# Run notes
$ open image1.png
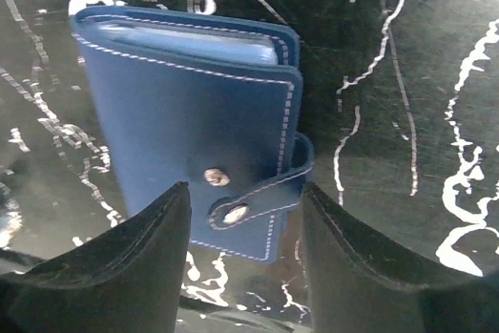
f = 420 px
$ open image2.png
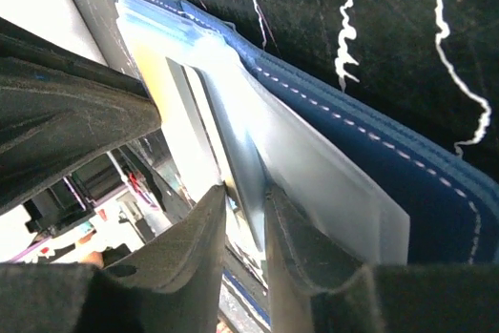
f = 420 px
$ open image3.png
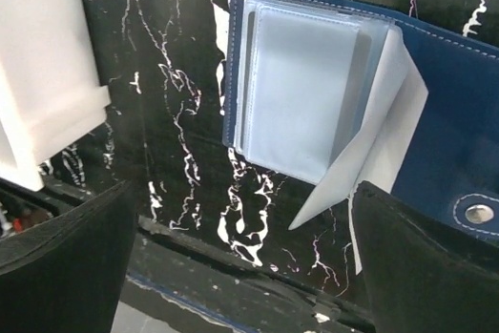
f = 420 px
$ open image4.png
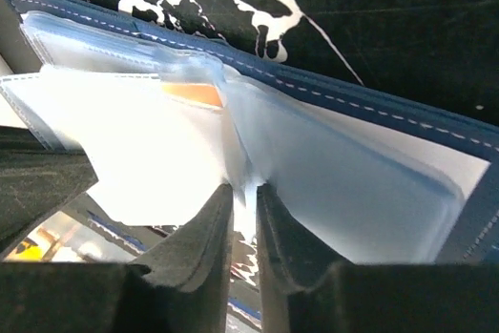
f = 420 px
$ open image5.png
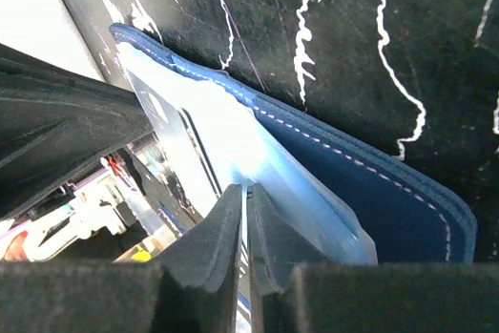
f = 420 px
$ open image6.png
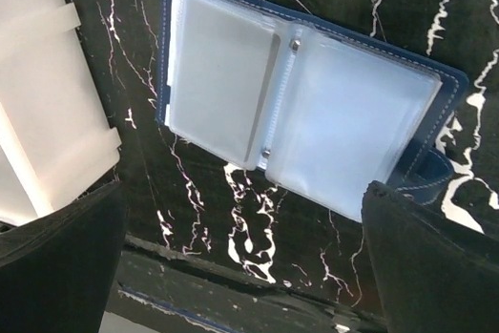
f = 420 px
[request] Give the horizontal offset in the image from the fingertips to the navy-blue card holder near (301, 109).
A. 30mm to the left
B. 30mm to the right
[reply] B.
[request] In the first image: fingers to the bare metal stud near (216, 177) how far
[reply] 11mm
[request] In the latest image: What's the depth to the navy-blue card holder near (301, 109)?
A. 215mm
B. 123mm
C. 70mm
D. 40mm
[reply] A.
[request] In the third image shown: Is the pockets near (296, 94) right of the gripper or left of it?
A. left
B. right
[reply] B.
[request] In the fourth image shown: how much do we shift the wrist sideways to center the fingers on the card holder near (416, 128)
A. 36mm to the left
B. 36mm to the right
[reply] B.
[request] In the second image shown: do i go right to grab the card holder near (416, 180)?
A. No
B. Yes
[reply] B.
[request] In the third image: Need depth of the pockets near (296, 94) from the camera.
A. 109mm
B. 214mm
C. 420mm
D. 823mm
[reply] B.
